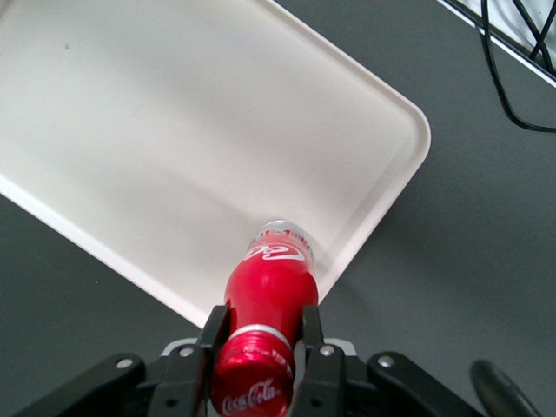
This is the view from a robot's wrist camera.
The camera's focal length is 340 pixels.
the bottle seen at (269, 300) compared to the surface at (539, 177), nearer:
bottle seen at (269, 300)
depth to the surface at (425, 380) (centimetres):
9.1
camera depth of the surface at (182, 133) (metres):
0.294
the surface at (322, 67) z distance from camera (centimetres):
29.0
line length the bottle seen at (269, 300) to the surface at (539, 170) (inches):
11.5
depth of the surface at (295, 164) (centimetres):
29.7
